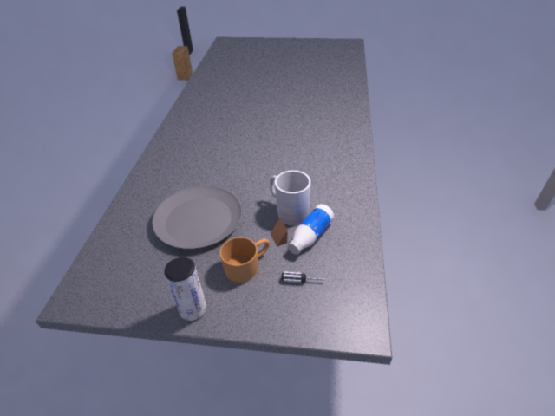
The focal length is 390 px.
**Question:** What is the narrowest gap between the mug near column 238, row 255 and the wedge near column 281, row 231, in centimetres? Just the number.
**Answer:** 3.4

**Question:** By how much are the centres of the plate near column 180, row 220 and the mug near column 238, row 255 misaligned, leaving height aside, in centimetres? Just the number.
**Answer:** 18.6

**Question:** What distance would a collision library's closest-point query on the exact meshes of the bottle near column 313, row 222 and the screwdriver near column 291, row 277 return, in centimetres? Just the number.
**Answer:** 4.7

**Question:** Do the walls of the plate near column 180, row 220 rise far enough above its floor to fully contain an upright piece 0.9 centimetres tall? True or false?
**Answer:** true

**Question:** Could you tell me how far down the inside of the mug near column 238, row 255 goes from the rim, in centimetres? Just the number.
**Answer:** 5.4

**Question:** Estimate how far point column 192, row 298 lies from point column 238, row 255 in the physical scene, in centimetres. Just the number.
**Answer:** 17.7

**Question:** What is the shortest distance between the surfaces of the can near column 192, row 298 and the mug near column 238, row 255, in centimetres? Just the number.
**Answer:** 6.7

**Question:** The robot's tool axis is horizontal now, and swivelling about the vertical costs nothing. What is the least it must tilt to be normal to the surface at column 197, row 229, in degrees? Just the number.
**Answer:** 90

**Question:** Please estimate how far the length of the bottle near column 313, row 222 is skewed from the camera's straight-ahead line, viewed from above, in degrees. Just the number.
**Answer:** 37

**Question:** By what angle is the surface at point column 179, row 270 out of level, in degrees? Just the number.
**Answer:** 0

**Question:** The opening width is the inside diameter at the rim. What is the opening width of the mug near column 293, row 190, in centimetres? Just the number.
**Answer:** 7.4

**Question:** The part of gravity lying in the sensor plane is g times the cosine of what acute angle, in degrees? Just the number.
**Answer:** 44

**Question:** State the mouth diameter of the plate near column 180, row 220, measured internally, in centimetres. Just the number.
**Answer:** 20.9

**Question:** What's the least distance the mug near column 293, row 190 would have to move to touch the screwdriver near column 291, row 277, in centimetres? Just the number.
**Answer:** 14.3

